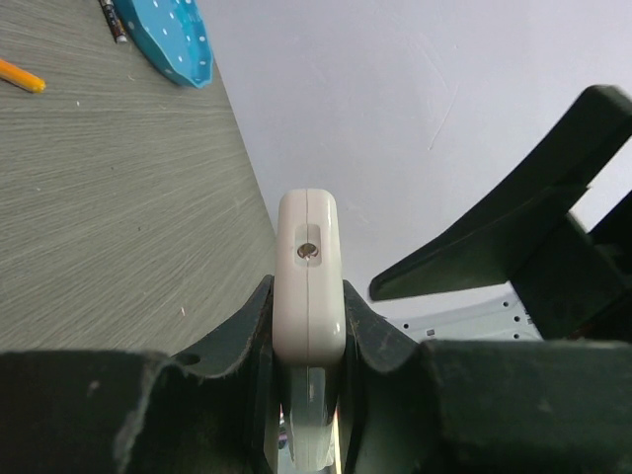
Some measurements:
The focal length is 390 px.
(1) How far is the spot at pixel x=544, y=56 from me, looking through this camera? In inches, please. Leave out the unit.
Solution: 24.4
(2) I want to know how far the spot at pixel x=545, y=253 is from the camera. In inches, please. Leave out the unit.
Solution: 6.9
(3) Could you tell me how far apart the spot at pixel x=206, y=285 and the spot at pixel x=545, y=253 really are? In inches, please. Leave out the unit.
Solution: 13.1
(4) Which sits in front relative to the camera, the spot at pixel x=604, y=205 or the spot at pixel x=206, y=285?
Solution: spot at pixel x=206, y=285
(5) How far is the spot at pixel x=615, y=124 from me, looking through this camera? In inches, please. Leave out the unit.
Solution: 5.1
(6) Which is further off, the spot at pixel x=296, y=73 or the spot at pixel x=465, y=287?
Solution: spot at pixel x=296, y=73
